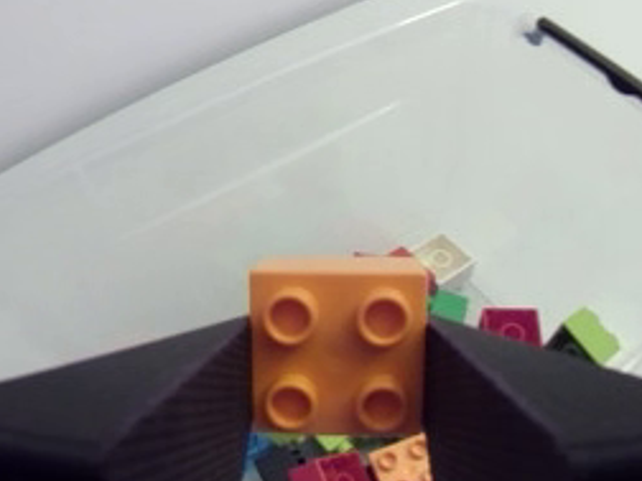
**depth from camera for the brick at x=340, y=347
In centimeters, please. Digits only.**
10.1

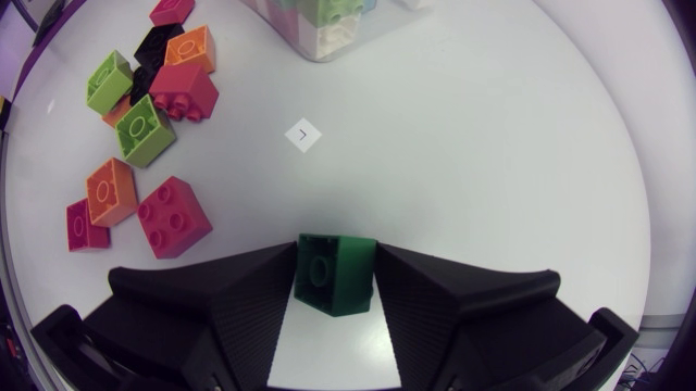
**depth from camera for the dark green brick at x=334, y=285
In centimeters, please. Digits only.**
11.1

